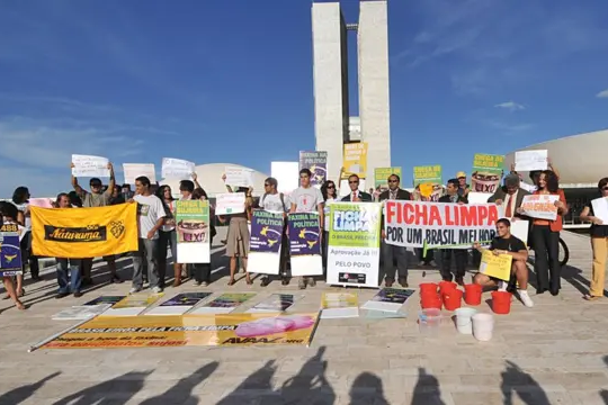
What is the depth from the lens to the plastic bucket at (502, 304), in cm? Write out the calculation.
Edges: (501, 291), (501, 314)
Real size across the line of sight: about 32.0 cm
Size in the image = 314 - 291 = 23 px
Focal length: about 390 px
Depth = focal length * real size / size in the image = 390 * 32.0 / 23 = 542.6 cm
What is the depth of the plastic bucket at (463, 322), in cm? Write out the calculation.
Edges: (465, 307), (465, 334)
Real size across the line of sight: about 32.3 cm
Size in the image = 334 - 307 = 27 px
Depth = focal length * real size / size in the image = 390 * 32.3 / 27 = 466.6 cm
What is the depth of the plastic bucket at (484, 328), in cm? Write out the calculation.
Edges: (482, 312), (482, 341)
Real size across the line of sight: about 32.3 cm
Size in the image = 341 - 312 = 29 px
Depth = focal length * real size / size in the image = 390 * 32.3 / 29 = 434.4 cm
